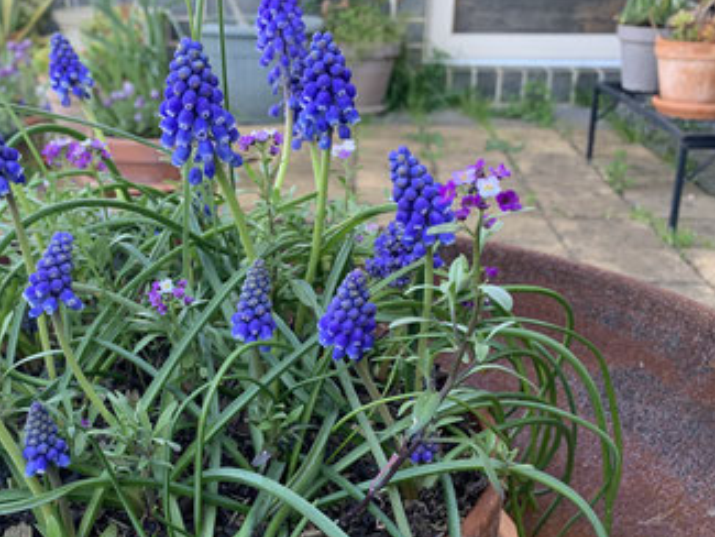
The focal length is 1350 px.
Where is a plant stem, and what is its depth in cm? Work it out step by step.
Pixel: (29, 271)
Endpoints: (12, 192), (53, 377)
Apparent span = √((53 − 12)² + (377 − 192)²) = 189 px
Physical span ≈ 8.2 cm
Distance from the camera = focal length × physical span ÷ apparent span = 1350 × 8.2 ÷ 189 = 58.6 cm
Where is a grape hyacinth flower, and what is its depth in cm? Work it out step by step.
Pixel: (196, 115)
Endpoints: (183, 38), (207, 177)
Apparent span = √((207 − 183)² + (177 − 38)²) = 141 px
Physical span ≈ 5.7 cm
Distance from the camera = focal length × physical span ÷ apparent span = 1350 × 5.7 ÷ 141 = 54.6 cm
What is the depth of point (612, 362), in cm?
72.7
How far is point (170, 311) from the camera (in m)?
0.62
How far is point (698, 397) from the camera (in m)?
0.69
